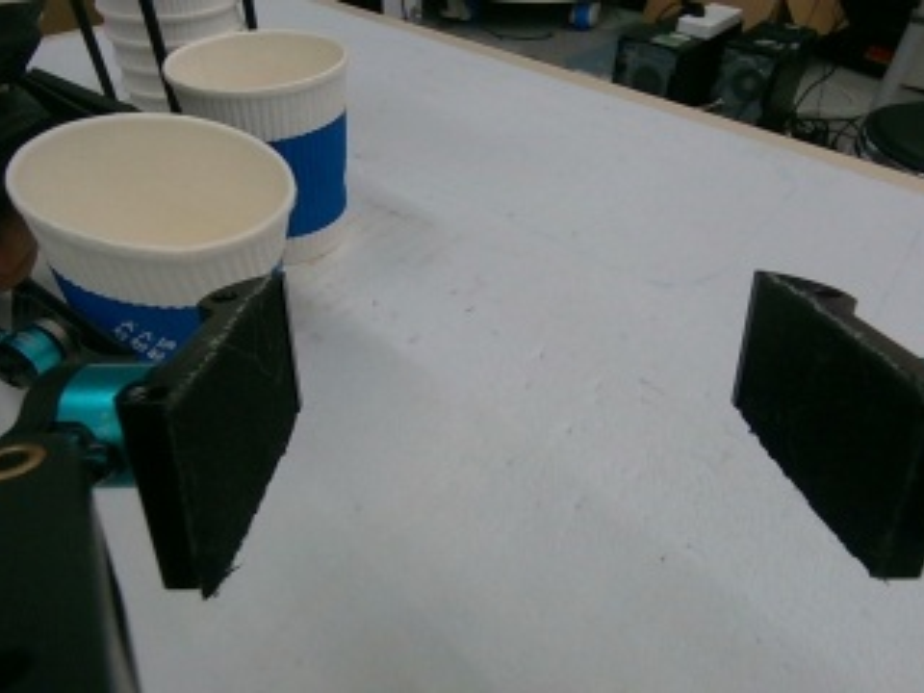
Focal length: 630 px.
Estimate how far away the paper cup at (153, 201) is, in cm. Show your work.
Physical size ≈ 7.3 cm
Opposite edges: (59, 281), (238, 131)
Apparent size = √((238 − 59)² + (281 − 131)²) = 234 px
Depth = focal length × physical size ÷ apparent size = 630 × 7.3 ÷ 234 = 19.7 cm
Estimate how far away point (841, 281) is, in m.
0.315
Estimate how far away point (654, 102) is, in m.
0.485
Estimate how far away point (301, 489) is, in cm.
21.8
